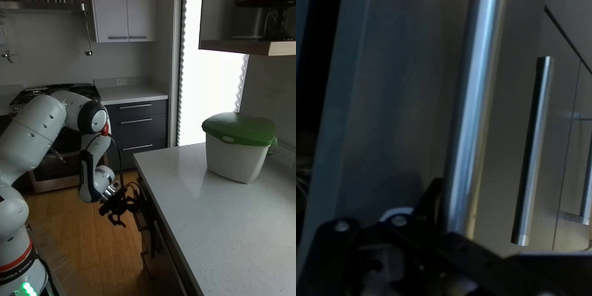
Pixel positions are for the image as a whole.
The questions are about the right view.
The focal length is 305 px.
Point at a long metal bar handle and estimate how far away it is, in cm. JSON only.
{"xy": [470, 125], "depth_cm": 13.2}
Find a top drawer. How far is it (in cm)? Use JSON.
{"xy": [395, 103], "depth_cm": 15.2}
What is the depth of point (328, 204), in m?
0.129
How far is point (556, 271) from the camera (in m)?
0.089
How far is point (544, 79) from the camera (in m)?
0.281
